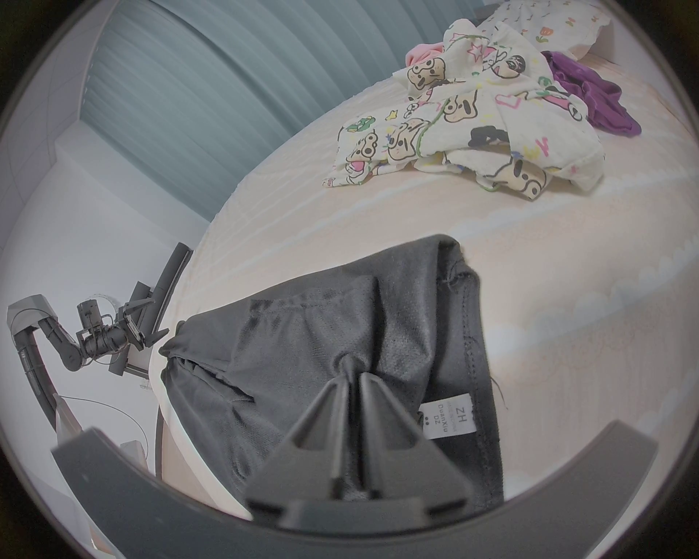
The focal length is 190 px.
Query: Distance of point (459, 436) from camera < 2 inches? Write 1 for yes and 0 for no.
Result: 0
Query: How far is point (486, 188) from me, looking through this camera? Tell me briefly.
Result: The camera is 4.6 inches from point (486, 188).
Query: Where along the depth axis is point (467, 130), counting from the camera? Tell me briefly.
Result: Its depth is about 4.0 inches.
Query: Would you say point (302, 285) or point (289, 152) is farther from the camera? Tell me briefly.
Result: Point (289, 152) is the more distant one.
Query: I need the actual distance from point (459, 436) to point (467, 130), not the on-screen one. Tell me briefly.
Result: Around 7.6 inches.
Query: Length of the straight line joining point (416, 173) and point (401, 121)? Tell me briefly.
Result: Somewhere around 2.6 inches.
